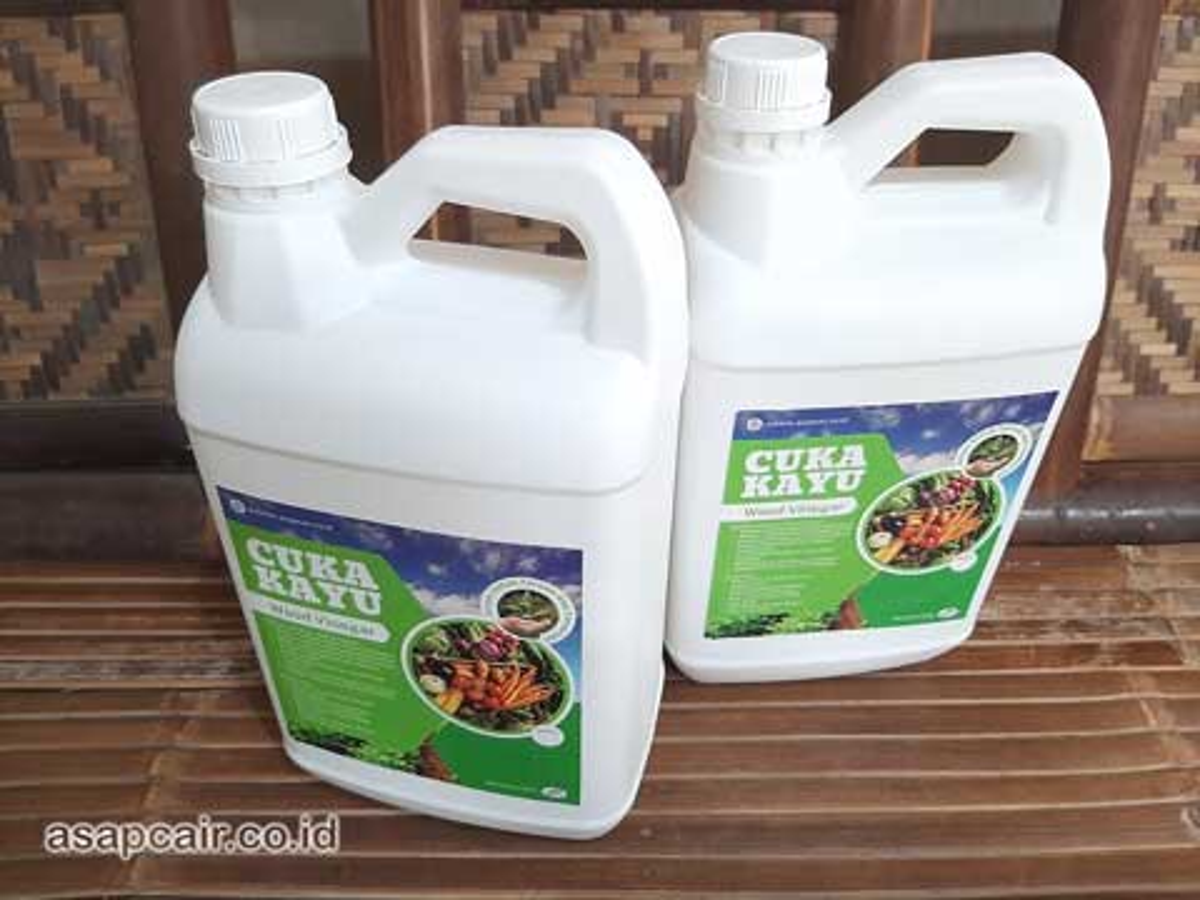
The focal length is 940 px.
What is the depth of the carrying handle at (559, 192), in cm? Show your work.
Edge pixels: (350, 208), (687, 329)
Actual size ≈ 12.5 cm
Size in pixels = sqrt((687 - 350)^2 + (329 - 208)^2) = 358 px
Distance from the camera = focal length * actual size / size in pixels = 940 * 12.5 / 358 = 32.8 cm
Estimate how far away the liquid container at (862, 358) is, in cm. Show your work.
Edge pixels: (814, 40), (814, 680)
Actual size ≈ 32.0 cm
Size in pixels = 680 - 40 = 640 px
Distance from the camera = focal length * actual size / size in pixels = 940 * 32.0 / 640 = 47.0 cm
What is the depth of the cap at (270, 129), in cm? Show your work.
Edge pixels: (189, 140), (349, 139)
Actual size ≈ 5.6 cm
Size in pixels = sqrt((349 - 189)^2 + (140 - 139)^2) = 160 px
Distance from the camera = focal length * actual size / size in pixels = 940 * 5.6 / 160 = 32.9 cm
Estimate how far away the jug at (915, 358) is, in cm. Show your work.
Edge pixels: (814, 40), (814, 680)
Actual size ≈ 32.0 cm
Size in pixels = 680 - 40 = 640 px
Distance from the camera = focal length * actual size / size in pixels = 940 * 32.0 / 640 = 47.0 cm
